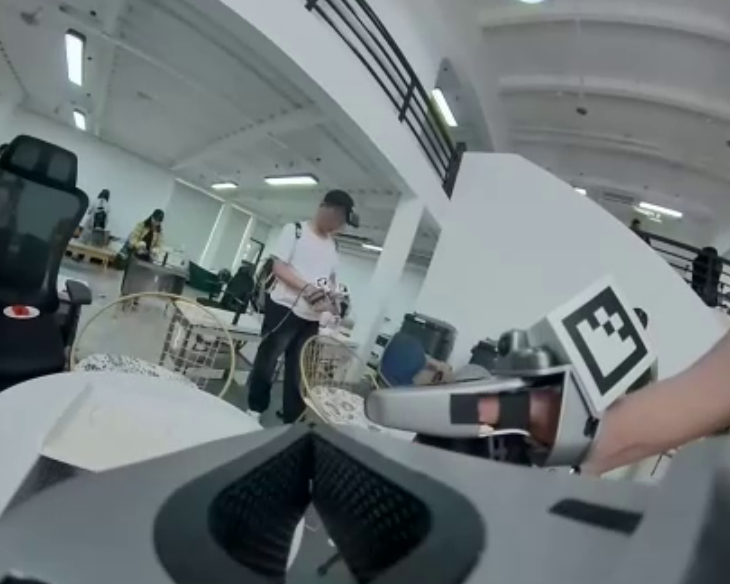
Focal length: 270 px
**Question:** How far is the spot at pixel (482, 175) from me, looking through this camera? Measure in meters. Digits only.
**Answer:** 3.85

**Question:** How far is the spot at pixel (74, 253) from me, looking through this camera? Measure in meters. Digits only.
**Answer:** 3.32

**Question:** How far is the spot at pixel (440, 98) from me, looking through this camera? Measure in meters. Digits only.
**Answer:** 4.08

